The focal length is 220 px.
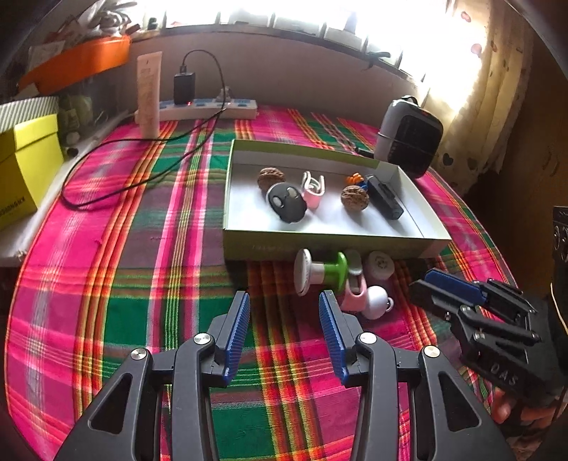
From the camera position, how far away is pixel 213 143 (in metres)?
0.289

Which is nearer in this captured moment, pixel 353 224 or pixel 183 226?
pixel 183 226

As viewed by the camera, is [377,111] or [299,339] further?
[377,111]

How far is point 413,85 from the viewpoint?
0.512m

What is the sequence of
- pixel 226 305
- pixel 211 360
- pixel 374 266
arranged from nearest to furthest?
pixel 211 360 → pixel 226 305 → pixel 374 266

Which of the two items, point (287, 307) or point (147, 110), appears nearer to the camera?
point (287, 307)

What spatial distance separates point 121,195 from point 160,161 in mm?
75

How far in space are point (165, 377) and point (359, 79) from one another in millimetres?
726

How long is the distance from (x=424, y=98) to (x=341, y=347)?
32.42 inches

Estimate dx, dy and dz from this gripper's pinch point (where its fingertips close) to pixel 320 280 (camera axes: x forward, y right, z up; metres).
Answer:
(0.020, 0.025, 0.007)

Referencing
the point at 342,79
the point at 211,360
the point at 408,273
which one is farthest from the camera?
the point at 342,79

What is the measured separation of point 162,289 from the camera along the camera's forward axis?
141 mm

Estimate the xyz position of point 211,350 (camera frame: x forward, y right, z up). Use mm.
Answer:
(73, -28, -42)

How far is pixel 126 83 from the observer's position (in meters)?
0.337

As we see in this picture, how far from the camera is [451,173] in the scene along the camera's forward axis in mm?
643

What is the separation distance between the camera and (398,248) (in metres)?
0.188

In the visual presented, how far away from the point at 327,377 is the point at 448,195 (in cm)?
44.8

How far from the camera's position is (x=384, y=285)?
18.1 cm

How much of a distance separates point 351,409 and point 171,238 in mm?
193

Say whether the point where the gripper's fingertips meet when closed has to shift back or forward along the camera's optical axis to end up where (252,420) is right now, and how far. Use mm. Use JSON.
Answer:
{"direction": "back", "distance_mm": 32}

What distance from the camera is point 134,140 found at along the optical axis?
26.9 centimetres

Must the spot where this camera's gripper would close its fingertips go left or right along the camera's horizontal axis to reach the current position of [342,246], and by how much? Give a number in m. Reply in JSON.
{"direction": "right", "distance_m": 0.047}

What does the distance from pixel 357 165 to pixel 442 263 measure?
17.3 centimetres

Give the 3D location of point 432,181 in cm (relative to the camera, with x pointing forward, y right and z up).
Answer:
(38.9, 32.7, 13.1)

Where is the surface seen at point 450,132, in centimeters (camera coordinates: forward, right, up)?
(55.7, 61.4, 40.1)

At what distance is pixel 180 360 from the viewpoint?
63 mm

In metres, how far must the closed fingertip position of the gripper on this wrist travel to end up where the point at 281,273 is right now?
0.041
